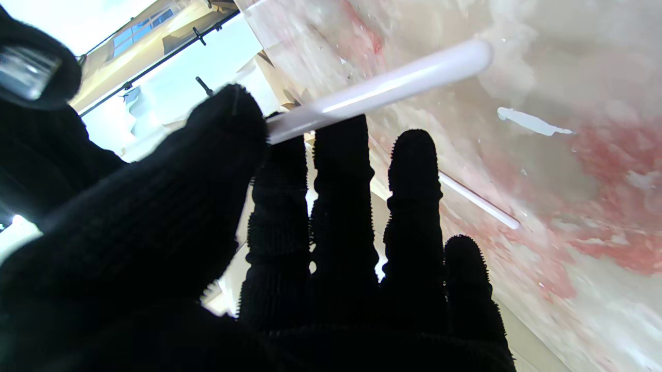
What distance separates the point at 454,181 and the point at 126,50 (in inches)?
79.55

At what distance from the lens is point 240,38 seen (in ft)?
4.392

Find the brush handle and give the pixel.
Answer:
[383,85]

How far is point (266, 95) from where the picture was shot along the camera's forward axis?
35.21 inches

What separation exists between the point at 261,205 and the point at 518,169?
178mm

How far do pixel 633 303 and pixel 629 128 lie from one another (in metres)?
0.141

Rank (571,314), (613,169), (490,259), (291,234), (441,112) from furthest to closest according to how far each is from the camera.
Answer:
(490,259), (571,314), (441,112), (613,169), (291,234)

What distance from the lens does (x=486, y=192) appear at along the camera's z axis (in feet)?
0.826

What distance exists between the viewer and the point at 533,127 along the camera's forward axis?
16.0 centimetres

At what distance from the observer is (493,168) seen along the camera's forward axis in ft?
0.714

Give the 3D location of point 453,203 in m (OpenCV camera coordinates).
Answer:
(0.139, 0.015, 0.330)

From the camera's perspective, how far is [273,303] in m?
0.093

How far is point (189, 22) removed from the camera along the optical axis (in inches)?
58.96

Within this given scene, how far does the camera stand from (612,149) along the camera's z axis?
0.128 m

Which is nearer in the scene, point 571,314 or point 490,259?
point 571,314

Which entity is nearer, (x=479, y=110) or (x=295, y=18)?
(x=479, y=110)

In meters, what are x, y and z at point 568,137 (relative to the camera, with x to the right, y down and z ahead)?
(0.120, -0.027, 0.144)

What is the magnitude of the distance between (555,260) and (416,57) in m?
0.197
